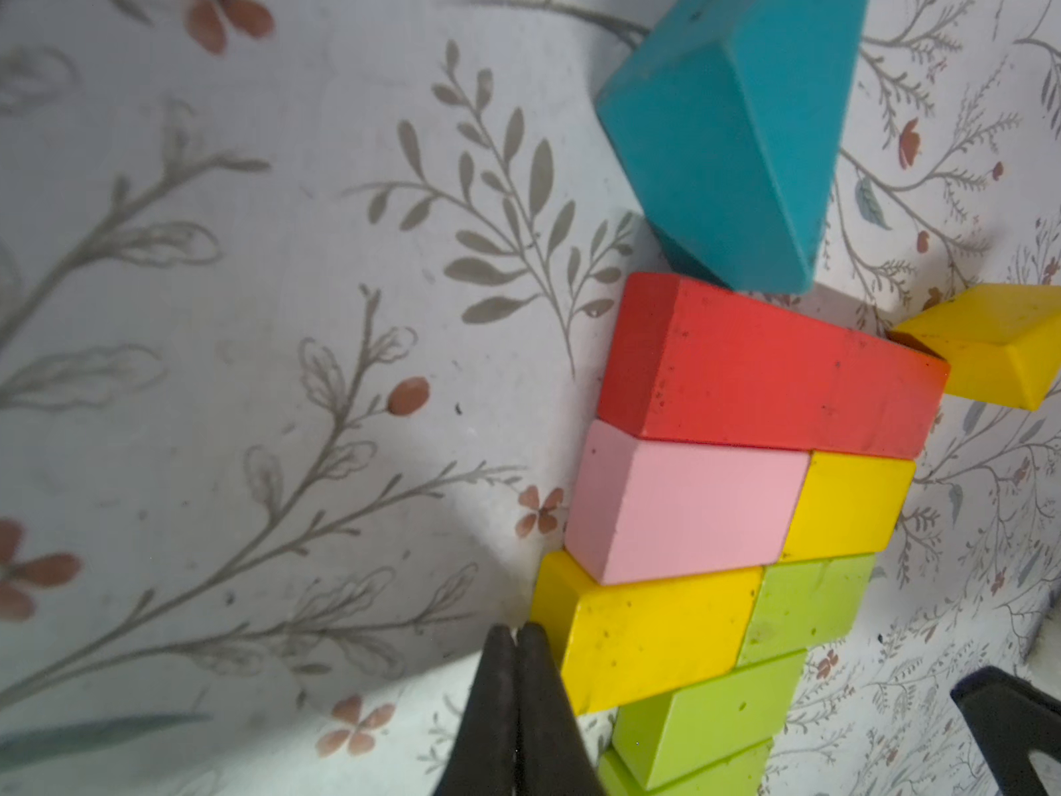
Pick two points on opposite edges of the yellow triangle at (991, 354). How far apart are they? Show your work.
Physical span ~ 4.0 cm
Edges: (989, 403), (994, 283)
Span in pixels = sqrt((994 - 989)**2 + (403 - 283)**2) = 120 px
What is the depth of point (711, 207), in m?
0.076
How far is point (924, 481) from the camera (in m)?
0.188
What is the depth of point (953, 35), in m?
0.125
